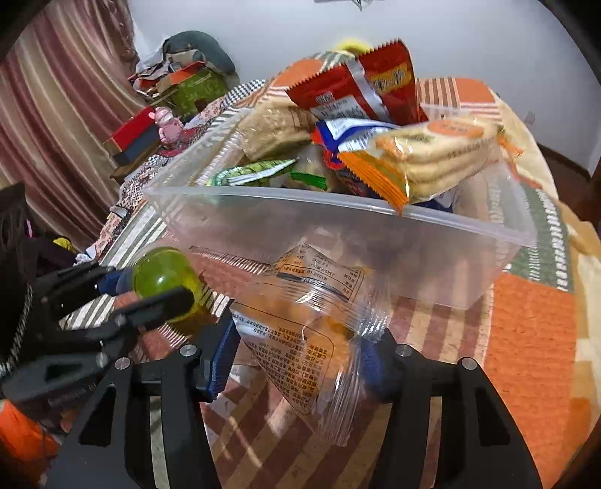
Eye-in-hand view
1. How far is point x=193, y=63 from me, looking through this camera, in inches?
43.4 in
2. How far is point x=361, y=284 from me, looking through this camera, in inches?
3.9 in
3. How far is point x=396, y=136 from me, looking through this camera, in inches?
3.5 in
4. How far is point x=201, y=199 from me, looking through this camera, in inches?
5.2 in
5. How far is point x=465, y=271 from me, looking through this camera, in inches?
3.4 in
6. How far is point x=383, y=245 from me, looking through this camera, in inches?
3.9 in
